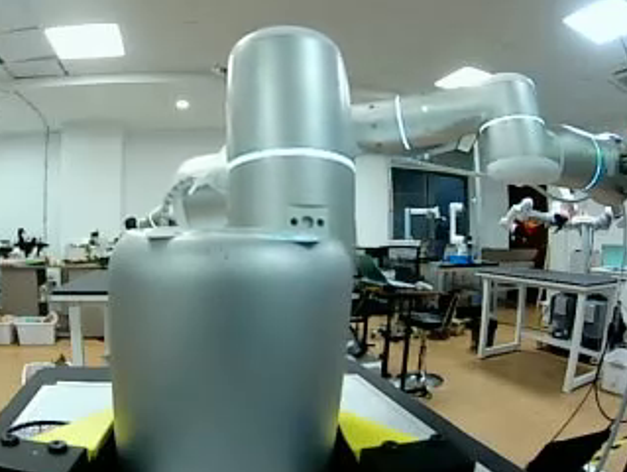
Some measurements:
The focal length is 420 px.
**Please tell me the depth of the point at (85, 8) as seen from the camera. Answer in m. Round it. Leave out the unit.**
2.2

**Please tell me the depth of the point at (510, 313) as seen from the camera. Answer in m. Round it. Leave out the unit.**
5.1

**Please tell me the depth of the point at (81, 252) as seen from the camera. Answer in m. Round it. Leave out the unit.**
3.8

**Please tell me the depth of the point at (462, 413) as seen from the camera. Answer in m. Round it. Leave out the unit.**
2.3

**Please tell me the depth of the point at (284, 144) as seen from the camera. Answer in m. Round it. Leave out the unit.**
0.3

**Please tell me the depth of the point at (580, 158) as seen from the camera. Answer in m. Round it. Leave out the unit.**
0.7

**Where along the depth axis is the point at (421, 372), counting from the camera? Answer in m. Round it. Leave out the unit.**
2.8

